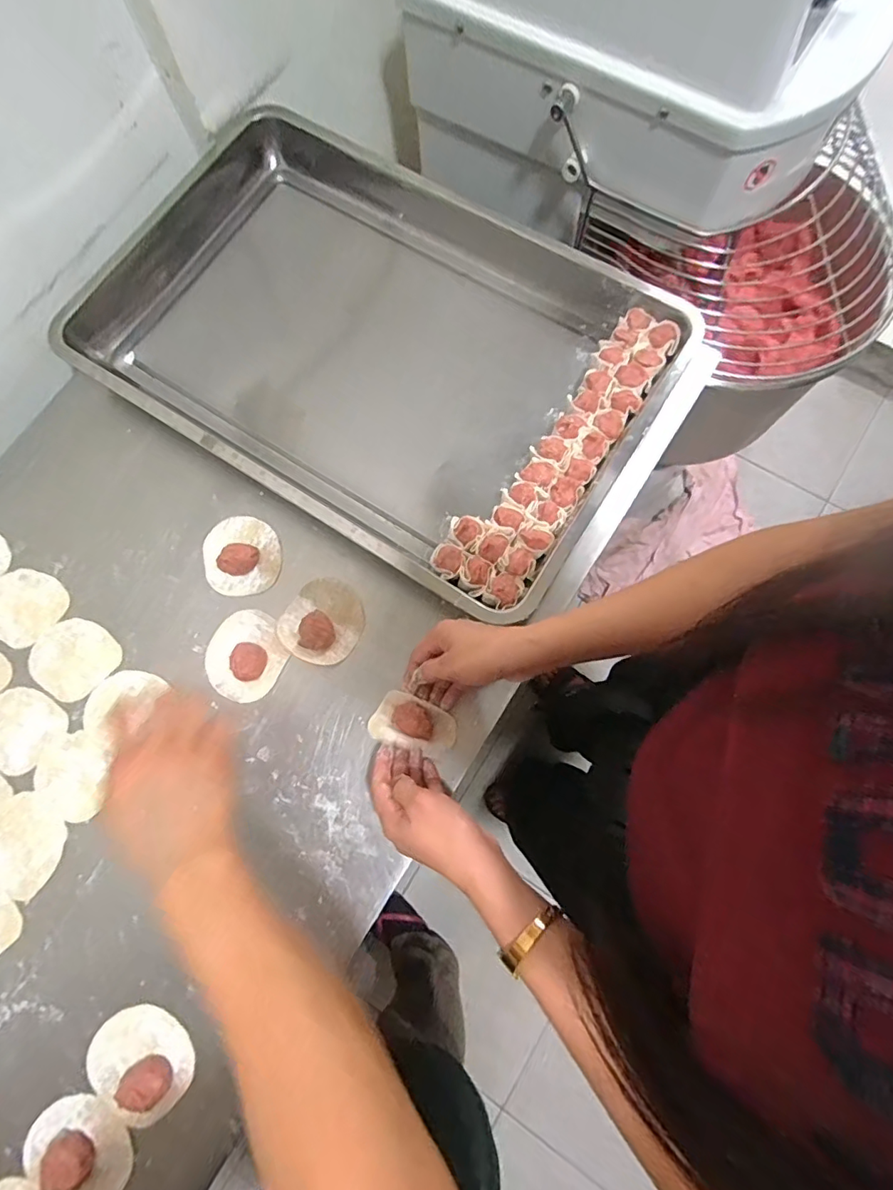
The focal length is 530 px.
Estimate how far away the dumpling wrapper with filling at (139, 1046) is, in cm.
42.9
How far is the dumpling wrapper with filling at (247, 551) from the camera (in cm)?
53.2
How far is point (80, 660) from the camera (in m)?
0.517
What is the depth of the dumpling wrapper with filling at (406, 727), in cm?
47.2
